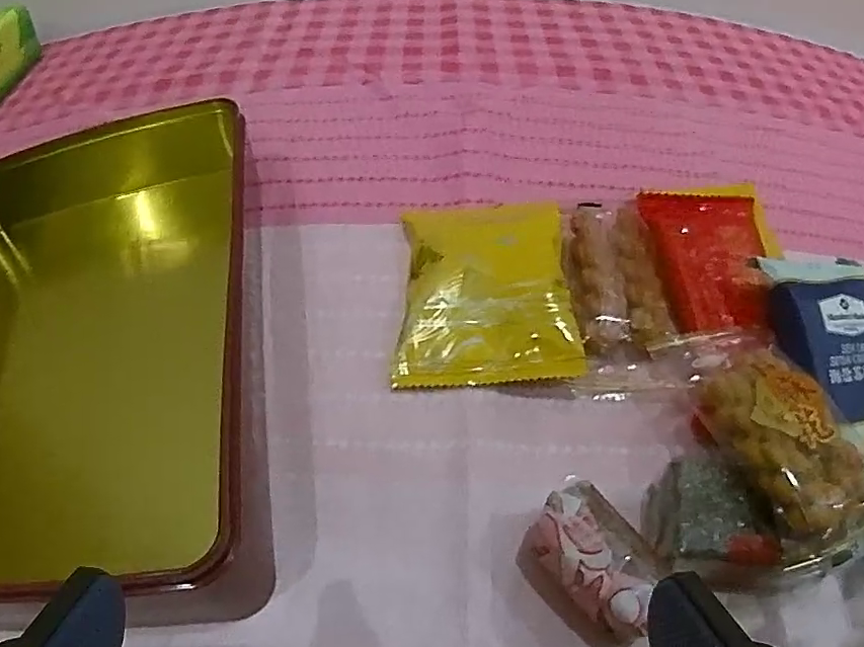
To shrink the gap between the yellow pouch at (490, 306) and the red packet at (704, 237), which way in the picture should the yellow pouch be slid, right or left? right
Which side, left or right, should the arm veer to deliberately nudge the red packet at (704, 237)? right
